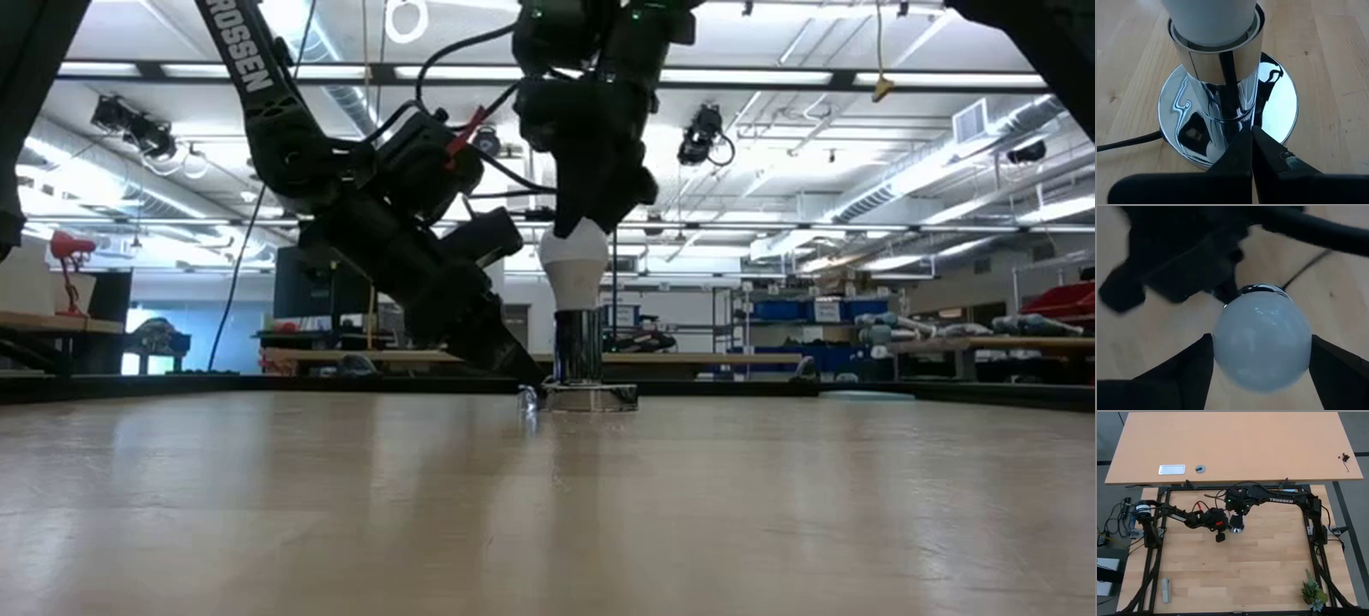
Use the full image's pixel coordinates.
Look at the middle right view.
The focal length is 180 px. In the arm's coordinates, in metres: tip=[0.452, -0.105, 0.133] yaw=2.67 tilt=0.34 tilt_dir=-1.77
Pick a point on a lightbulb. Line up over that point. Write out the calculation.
Lightbulb: pixel (1262, 340)
Spot straight below the gripper: (1259, 340)
Offset right in the picture ≈ 0.001 m
Offset up in the picture ≈ 0.002 m
Picture right, in the arm's axes = (cos(yaw), sin(yaw)) = (cos(2.67), sin(2.67)) = (-0.891, 0.454)
Picture up, in the arm's axes = (-sin(yaw), cos(yaw)) = (-0.454, -0.891)
Move = offset right × picture right + offset up × picture up = 0.001 × (-0.891, 0.454) + 0.002 × (-0.454, -0.891) = (-0.002, -0.001) m
New position = tip + move = (0.452, -0.105) + (-0.002, -0.001) = (0.450, -0.106) m
Distance to move = √((-0.002)² + (-0.001)²) = 0.002 m
Lined up before the move (within 0.02 m)? 0.002 < 0.02, so yes
